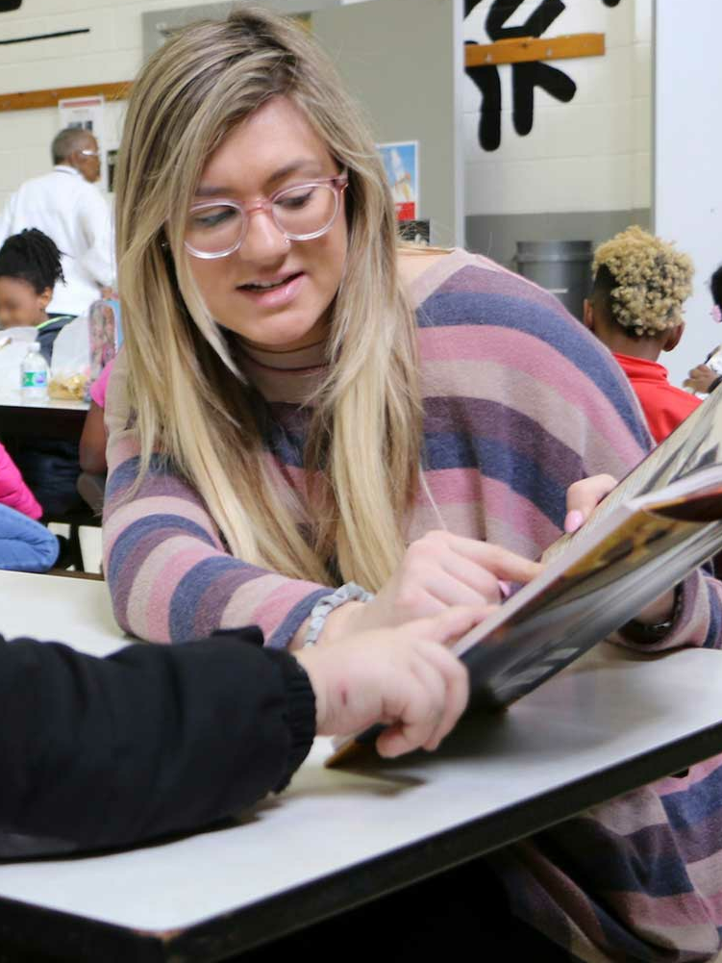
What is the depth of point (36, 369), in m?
4.73
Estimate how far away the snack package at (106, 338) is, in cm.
438.7
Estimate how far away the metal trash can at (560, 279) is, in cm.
604.7
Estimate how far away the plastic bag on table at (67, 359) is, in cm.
469.9
